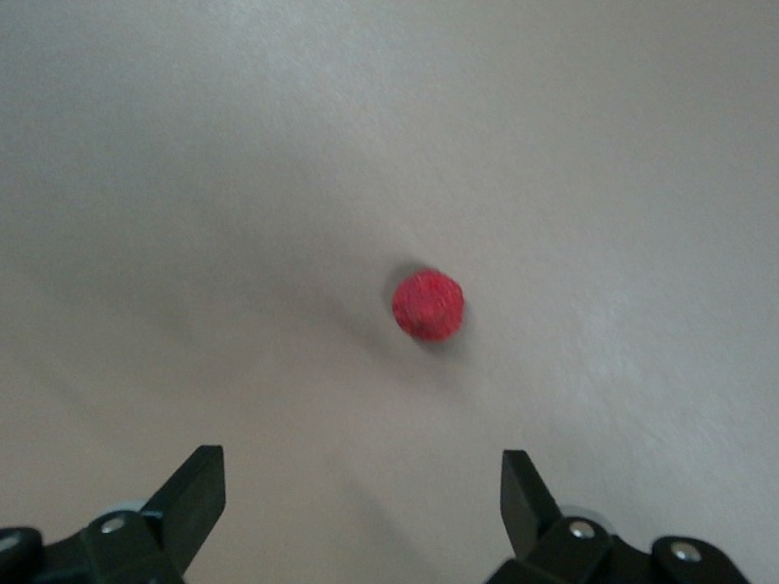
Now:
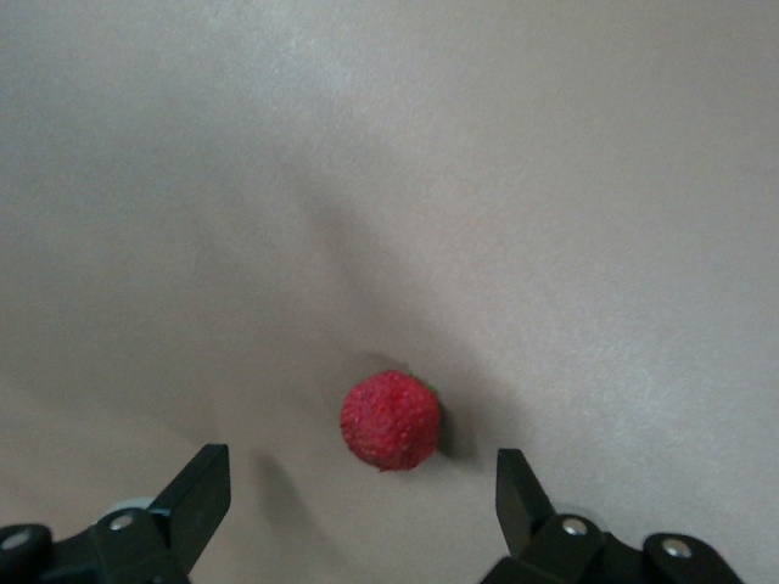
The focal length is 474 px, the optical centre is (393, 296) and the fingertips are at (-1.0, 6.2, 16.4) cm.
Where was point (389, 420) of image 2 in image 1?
[429, 296]
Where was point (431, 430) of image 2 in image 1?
[458, 309]
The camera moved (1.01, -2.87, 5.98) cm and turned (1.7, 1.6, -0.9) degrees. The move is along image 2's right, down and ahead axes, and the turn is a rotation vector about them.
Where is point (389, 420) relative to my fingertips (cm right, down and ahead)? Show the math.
Same point in image 1: (429, 296)
Lens distortion: small
Corrected for the turn = (429, 296) rotated by (-1.7, -1.6, 0.9) degrees = (416, 311)
Disparity in y = 311 - 420 = -109 px
Pixels from centre = 311 - 296 = 15 px
Depth = (focal length * move down - pixels from centre * move ahead) / disparity = (474 * (-2.87) - 15 * 5.98) / (-109) = (-1360.38 - 89.7) / (-109) = -1450.08 / (-109) = 13.3 cm
Right of the camera = (x - centre x) * depth / focal length = (389 - 393) * 13.3 / 474 = -0.1 cm
Down from the camera = (y - centre y) * depth / focal length = (420 - 296) * 13.3 / 474 = 3.5 cm
Offset = (right, down, depth) - fingertips = (-0.1, 3.5, 13.3) - (-1.0, 6.2, 16.4) = (0.9, -2.7, -3.1) cm
Between the fingers? no
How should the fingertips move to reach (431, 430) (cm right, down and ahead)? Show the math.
Same point in image 1: (458, 309)
Lens distortion: small
Corrected for the turn = (458, 309) rotated by (-1.7, -1.6, 0.9) degrees = (444, 324)
Disparity in y = 324 - 430 = -106 px
Pixels from centre = 324 - 296 = 28 px
Depth = (focal length * move down - pixels from centre * move ahead) / disparity = (474 * (-2.87) - 28 * 5.98) / (-106) = (-1360.38 - 167.44) / (-106) = -1527.82 / (-106) = 14.4 cm
Right of the camera = (x - centre x) * depth / focal length = (431 - 393) * 14.4 / 474 = 1.2 cm
Down from the camera = (y - centre y) * depth / focal length = (430 - 296) * 14.4 / 474 = 4.1 cm
Offset = (right, down, depth) - fingertips = (1.2, 4.1, 14.4) - (-1.0, 6.2, 16.4) = (2.2, -2.1, -2.0) cm
Between the fingers? no
